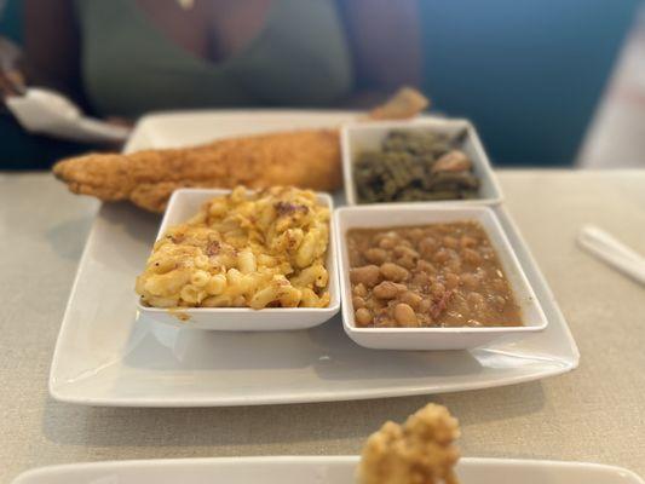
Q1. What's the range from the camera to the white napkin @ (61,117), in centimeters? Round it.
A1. 55cm.

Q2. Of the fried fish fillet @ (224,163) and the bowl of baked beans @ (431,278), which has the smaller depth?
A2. The bowl of baked beans.

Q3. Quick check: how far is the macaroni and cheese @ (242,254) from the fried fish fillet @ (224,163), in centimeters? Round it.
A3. 12cm.

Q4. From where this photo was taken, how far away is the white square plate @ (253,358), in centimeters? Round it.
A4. 38cm.

